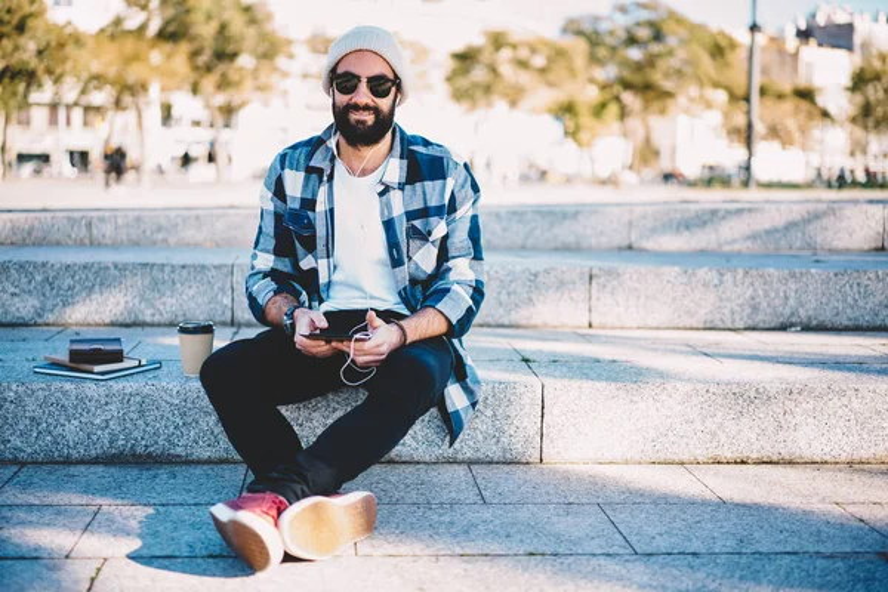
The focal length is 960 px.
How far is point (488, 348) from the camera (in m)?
4.99
